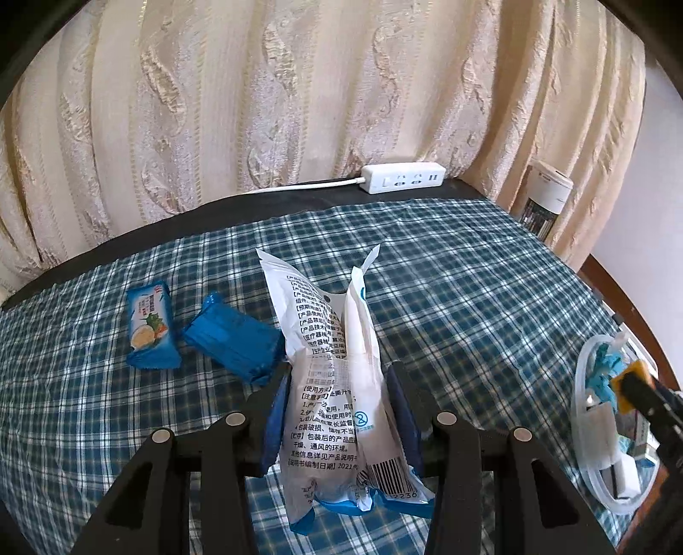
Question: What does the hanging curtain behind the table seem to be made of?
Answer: It seems to be made of woven fabric.

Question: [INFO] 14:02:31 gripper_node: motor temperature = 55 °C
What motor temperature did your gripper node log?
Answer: 55 °C

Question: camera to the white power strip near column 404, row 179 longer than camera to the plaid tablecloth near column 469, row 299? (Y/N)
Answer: Y

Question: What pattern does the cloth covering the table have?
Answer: It has a plaid pattern of crossing lines.

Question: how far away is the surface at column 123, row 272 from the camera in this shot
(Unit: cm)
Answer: 26.1

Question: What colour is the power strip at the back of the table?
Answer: The power strip is white.

